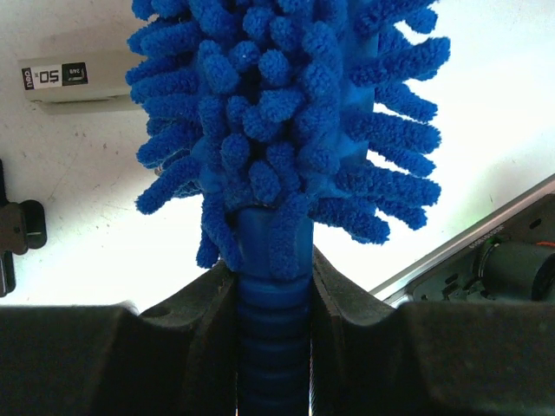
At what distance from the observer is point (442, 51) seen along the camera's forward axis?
84 millimetres

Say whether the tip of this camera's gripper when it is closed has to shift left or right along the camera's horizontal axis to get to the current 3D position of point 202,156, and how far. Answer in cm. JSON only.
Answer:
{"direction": "left", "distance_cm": 2.0}

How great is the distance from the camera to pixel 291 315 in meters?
0.101

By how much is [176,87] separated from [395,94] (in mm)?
64

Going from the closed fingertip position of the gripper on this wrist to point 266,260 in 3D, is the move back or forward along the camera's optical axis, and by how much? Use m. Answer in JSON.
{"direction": "back", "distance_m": 0.050}

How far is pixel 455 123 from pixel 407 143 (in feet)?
0.905

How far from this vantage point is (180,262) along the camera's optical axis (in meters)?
0.277

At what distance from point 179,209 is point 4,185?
122mm

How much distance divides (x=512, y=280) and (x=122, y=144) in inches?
13.80

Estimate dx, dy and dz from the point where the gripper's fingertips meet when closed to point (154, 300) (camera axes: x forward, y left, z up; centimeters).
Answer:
(12.6, 9.8, -5.7)

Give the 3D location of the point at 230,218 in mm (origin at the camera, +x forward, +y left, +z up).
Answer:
(103, 14, -3)

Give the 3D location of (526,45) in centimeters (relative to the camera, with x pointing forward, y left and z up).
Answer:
(33.1, -24.4, 15.9)

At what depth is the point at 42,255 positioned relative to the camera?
0.828 ft

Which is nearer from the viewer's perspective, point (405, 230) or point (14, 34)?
point (14, 34)

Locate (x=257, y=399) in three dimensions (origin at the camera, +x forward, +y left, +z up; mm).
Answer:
(103, 6, -59)

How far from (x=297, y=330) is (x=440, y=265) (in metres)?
0.279

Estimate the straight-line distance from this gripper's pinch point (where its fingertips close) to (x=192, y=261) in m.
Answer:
0.149

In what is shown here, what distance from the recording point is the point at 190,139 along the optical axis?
10.2cm

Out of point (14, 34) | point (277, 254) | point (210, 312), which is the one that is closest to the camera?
point (210, 312)

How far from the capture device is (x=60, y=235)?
25.3 cm

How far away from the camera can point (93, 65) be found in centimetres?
20.8

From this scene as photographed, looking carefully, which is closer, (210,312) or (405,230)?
(210,312)

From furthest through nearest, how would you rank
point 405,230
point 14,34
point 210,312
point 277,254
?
point 405,230 → point 14,34 → point 277,254 → point 210,312

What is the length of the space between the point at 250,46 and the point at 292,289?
0.067 meters

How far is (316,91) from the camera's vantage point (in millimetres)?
82

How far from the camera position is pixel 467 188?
335 millimetres

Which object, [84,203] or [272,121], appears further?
[84,203]
